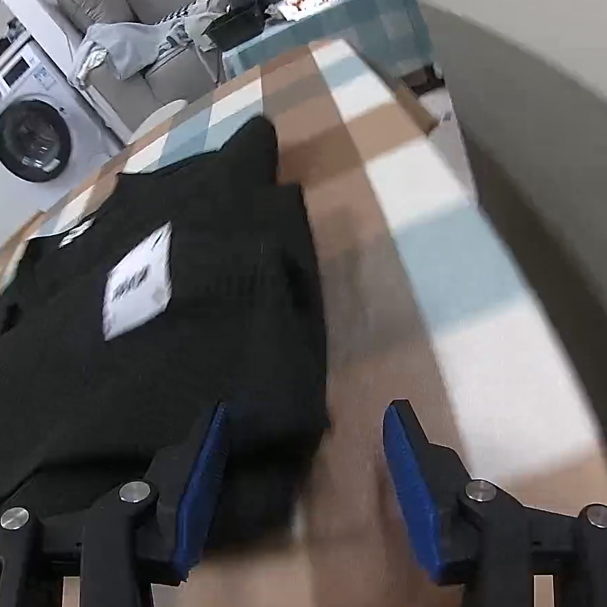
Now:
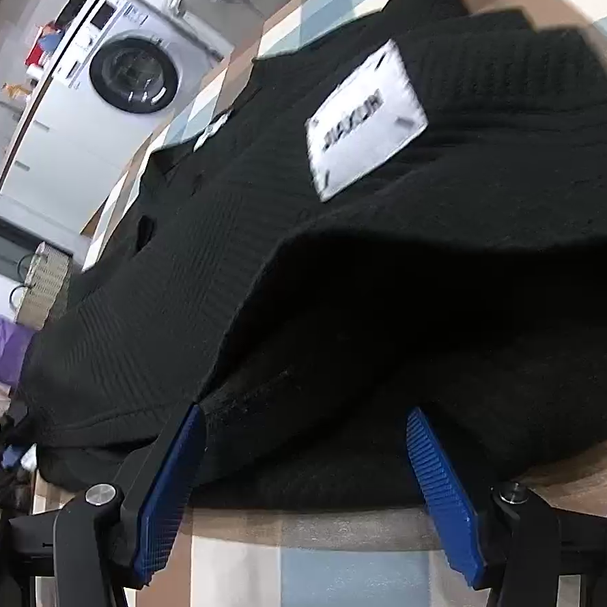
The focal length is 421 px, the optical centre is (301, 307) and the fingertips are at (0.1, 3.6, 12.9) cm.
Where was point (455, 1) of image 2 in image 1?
[268, 168]
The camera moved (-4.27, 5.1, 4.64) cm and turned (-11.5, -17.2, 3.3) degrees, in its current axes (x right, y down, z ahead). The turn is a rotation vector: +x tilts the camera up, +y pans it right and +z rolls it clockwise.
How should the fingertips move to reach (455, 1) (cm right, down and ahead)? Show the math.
In image 1: (268, 168)
Lens distortion: too large to triangulate
Estimated depth ≈ 18.9 cm
Right of the camera ≈ 9.2 cm
Down from the camera ≈ -18.2 cm
From the fingertips = (right, down, depth) - fingertips = (9.2, -18.2, 18.9) - (0.1, 3.6, 12.9) = (9.1, -21.8, 6.0) cm
Between the fingers? no
